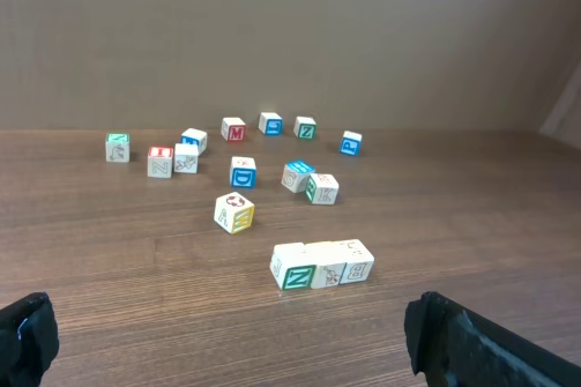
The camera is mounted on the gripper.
the football-and-O cube at x=161, y=154 left/right of gripper	Left.
the football-and-O cube at x=161, y=154 axial distance ahead of gripper	14.7 inches.
sideways move to the plain cube at x=117, y=139	Left: 6.3 inches.
